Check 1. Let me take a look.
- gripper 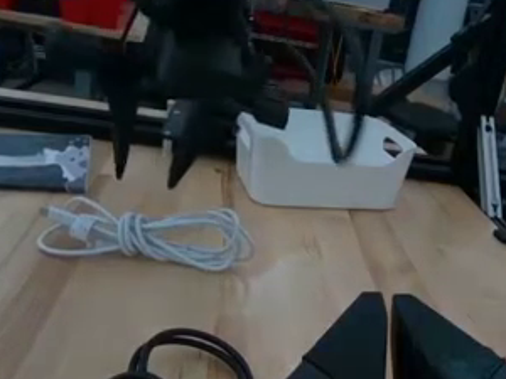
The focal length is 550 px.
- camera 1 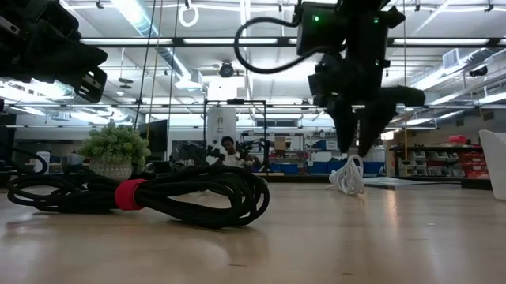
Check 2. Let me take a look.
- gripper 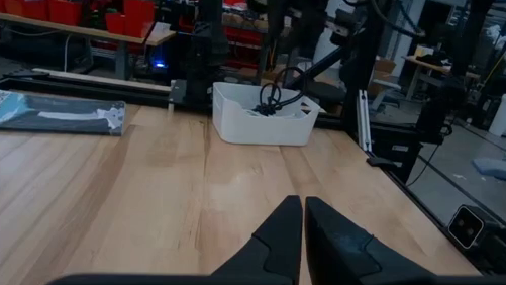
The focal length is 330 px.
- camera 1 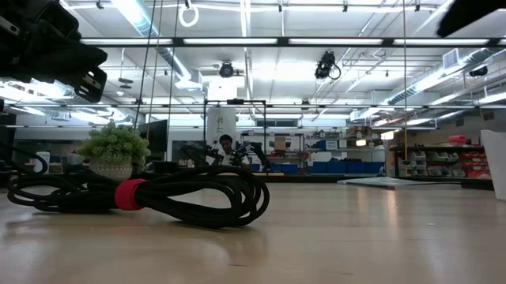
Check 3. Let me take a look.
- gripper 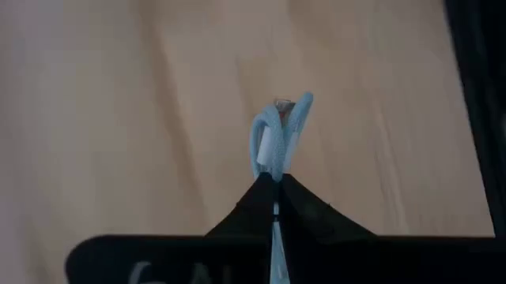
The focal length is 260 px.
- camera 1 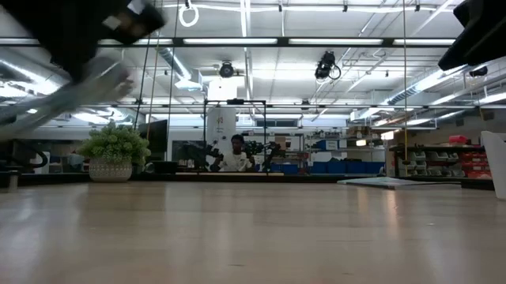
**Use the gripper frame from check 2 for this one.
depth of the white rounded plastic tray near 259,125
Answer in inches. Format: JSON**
{"value_in": 24.1}

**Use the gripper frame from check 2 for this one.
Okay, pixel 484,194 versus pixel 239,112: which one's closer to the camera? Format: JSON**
{"value": "pixel 239,112"}

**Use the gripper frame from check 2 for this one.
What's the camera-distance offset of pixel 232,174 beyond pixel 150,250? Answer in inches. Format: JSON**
{"value_in": 6.8}

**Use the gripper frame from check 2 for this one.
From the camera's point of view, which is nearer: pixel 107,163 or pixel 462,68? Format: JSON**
{"value": "pixel 107,163"}

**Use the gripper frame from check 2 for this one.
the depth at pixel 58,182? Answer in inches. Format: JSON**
{"value_in": 16.1}

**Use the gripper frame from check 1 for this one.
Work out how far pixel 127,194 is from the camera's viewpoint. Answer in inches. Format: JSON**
{"value_in": 23.3}

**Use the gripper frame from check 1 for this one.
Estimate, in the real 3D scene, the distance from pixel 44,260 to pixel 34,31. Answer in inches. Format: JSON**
{"value_in": 72.8}

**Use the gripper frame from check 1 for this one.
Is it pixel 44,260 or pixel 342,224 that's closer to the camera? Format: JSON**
{"value": "pixel 44,260"}

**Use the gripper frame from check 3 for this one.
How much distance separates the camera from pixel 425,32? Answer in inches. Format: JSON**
{"value_in": 7.0}

